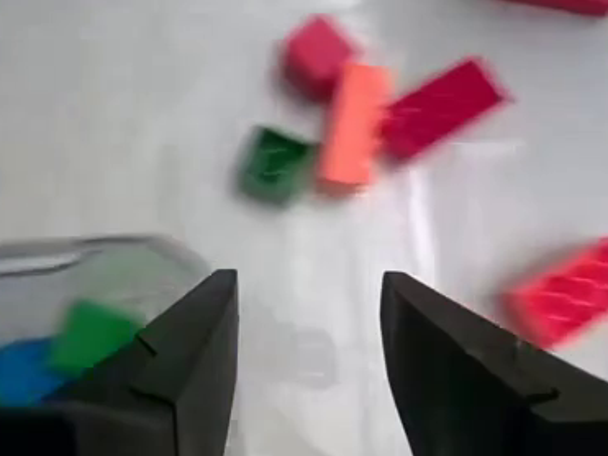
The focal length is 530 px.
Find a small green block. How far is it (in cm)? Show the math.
Pixel: (272, 179)
Endpoints: (264, 199), (288, 136)
Span in pixels = sqrt((288 - 264)**2 + (199 - 136)**2) = 67 px
Real span ~ 3.5 cm
Depth = focal length * real span / span in pixels = 530 * 3.5 / 67 = 27.7 cm
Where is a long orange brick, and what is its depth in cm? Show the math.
Pixel: (364, 87)
Endpoints: (339, 192), (368, 66)
Span in pixels = sqrt((368 - 339)**2 + (192 - 66)**2) = 129 px
Real span ~ 6.6 cm
Depth = focal length * real span / span in pixels = 530 * 6.6 / 129 = 27.1 cm
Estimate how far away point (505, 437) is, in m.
0.065
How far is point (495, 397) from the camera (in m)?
0.067
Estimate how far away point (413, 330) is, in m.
0.091
